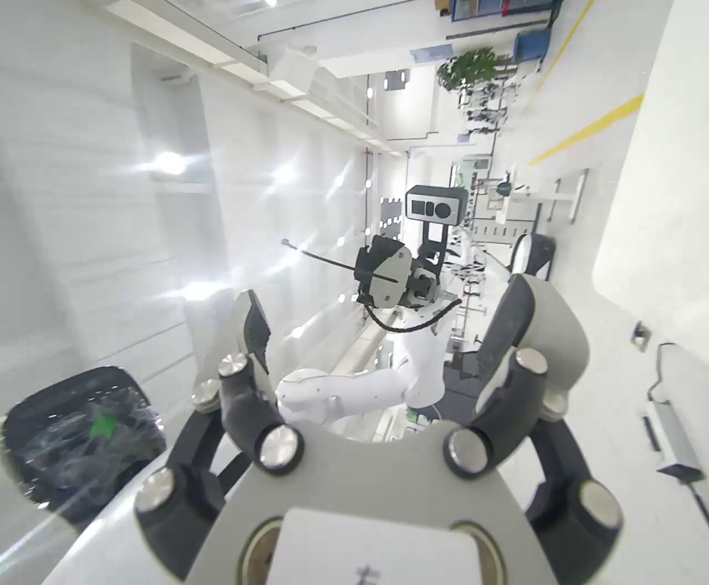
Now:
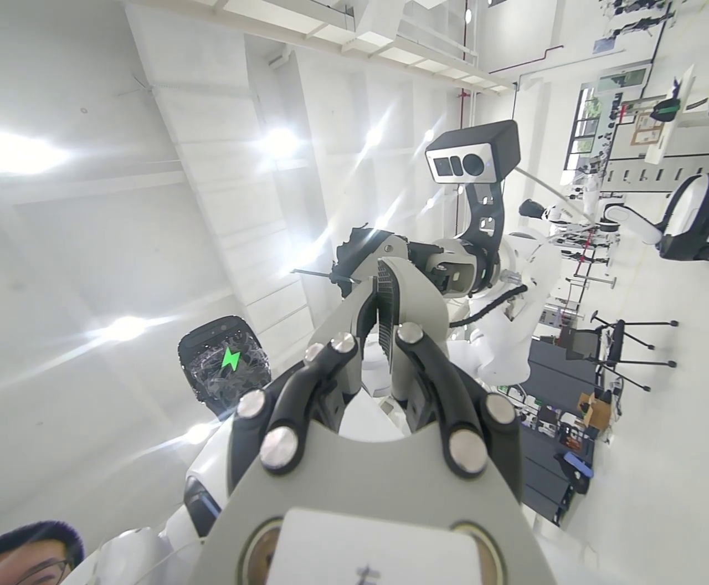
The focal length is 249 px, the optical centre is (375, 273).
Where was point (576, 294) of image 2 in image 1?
[461, 322]
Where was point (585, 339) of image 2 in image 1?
[470, 360]
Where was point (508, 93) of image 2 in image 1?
[402, 158]
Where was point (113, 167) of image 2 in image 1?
out of view
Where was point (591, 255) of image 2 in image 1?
[468, 289]
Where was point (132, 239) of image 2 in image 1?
out of view
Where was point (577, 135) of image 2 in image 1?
hidden
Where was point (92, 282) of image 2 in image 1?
out of view
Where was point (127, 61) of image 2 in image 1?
out of view
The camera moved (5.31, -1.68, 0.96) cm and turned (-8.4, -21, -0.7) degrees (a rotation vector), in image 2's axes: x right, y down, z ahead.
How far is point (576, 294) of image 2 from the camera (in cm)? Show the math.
Same point in image 1: (461, 322)
Lens distortion: small
With the camera's turn undone = (461, 322) rotated by (8.4, 21, 0.7) degrees = (580, 293)
Disparity in x = 580 - 576 = 4 px, too small to triangulate
Estimated depth ~ 488.1 cm
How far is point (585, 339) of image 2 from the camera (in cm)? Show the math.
Same point in image 1: (470, 360)
Lens distortion: small
With the camera's turn undone = (470, 360) rotated by (8.4, 21, 0.7) degrees = (589, 338)
Disparity in x = 589 - 585 = 4 px, too small to triangulate
Estimated depth ~ 245.7 cm
